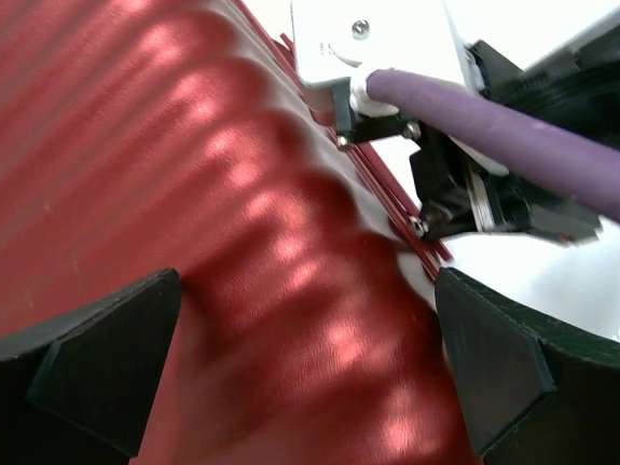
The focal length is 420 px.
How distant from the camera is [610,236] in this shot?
30.7 cm

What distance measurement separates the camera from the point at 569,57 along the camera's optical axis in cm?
13.5

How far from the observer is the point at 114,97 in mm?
172

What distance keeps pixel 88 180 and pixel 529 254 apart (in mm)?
306

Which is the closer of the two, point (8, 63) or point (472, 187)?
point (472, 187)

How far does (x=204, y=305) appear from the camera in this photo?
0.154 meters

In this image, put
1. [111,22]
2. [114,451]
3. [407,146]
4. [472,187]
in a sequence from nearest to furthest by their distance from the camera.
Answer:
1. [114,451]
2. [472,187]
3. [111,22]
4. [407,146]

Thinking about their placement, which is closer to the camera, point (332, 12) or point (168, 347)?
point (332, 12)

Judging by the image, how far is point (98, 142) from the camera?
0.173m

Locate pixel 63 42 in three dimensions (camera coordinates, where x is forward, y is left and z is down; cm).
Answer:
(18.1, 10.6, -8.1)

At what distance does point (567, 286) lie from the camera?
313mm

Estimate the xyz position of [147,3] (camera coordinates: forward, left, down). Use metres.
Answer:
(0.172, 0.066, -0.093)

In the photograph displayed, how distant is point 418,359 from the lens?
13.6 cm

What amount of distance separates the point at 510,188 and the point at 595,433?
8.6 cm

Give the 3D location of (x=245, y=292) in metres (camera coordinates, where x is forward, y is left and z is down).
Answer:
(0.149, 0.023, 0.021)

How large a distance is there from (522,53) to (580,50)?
0.247 metres

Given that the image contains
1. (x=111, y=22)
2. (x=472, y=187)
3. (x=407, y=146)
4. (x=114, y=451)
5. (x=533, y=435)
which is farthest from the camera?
(x=407, y=146)

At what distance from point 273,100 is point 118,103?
0.207 ft

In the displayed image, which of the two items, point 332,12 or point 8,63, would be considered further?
point 8,63

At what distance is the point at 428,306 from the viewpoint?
6.02 inches

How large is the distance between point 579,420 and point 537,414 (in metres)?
0.014

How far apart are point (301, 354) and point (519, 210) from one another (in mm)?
85

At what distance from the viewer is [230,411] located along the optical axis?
0.147 m
